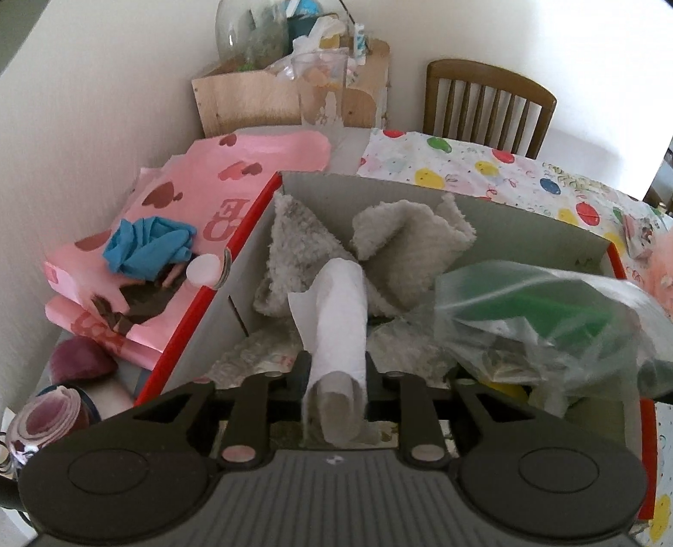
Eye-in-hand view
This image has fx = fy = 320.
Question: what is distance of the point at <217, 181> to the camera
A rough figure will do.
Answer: 39 cm

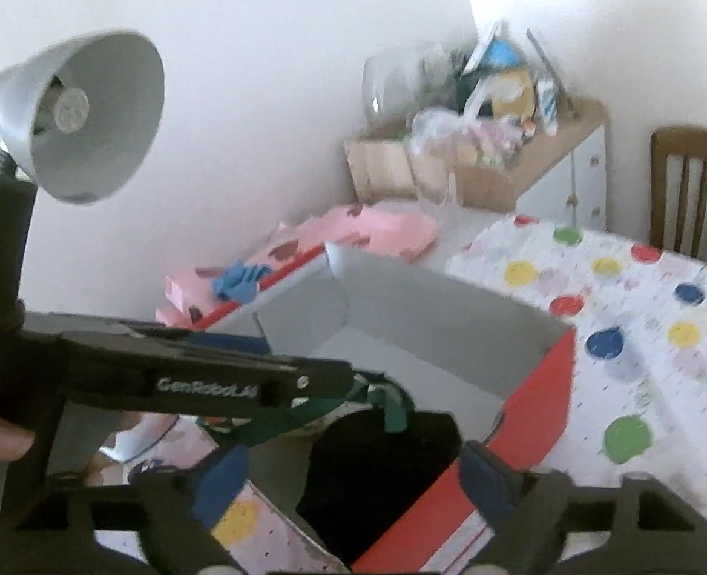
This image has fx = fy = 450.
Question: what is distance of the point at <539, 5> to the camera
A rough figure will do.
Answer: 94 cm

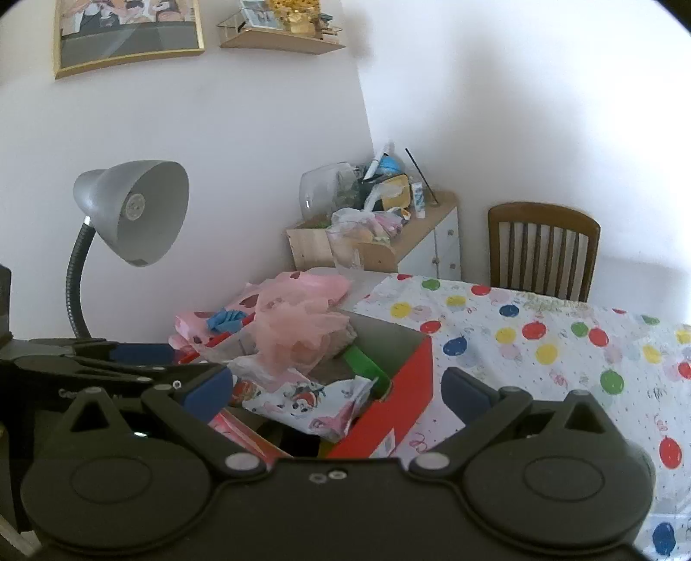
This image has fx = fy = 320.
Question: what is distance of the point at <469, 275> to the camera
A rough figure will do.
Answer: 132 cm

